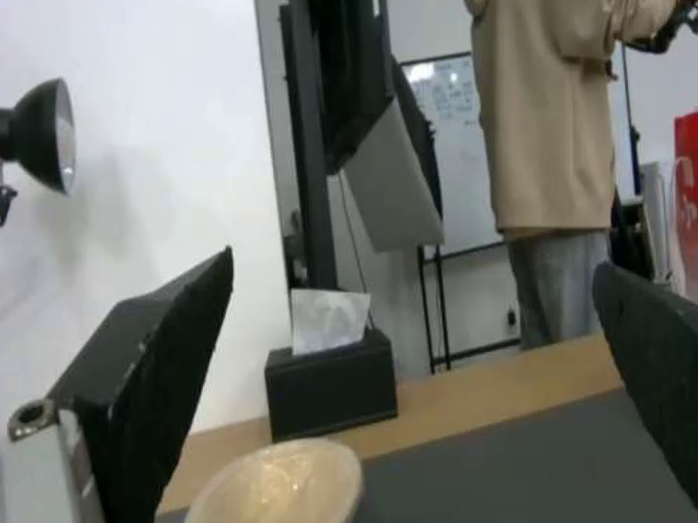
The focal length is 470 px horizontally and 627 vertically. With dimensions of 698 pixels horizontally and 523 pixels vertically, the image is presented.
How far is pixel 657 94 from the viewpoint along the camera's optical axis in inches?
130.56

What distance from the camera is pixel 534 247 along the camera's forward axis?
137.2cm

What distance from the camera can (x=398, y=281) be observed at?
3.149m

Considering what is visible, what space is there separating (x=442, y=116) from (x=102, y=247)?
245.2 centimetres

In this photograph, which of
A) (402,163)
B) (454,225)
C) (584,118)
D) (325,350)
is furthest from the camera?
(454,225)

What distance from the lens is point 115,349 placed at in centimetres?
9.0

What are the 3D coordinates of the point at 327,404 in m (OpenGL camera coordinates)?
(-0.033, -0.166, -0.719)

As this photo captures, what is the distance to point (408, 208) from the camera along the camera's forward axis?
6.537 feet

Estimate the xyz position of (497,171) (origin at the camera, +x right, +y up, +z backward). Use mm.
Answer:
(443, 201, -1367)

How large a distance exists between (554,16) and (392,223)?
1.017 m

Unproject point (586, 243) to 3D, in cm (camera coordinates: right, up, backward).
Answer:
(67.6, 3.8, -128.0)

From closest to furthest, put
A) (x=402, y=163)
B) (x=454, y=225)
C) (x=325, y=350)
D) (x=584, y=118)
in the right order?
(x=325, y=350), (x=584, y=118), (x=402, y=163), (x=454, y=225)

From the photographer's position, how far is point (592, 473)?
0.480m

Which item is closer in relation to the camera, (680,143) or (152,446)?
(152,446)

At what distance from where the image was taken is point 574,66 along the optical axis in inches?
49.27

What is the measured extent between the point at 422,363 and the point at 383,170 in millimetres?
1477

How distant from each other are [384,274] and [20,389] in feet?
8.063

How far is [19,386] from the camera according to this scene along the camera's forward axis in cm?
82.8

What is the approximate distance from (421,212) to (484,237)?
3.923 feet

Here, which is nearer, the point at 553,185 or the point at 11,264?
the point at 11,264

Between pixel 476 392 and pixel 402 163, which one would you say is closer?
pixel 476 392

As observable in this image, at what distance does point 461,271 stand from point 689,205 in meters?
2.597

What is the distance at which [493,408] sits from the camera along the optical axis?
0.688m
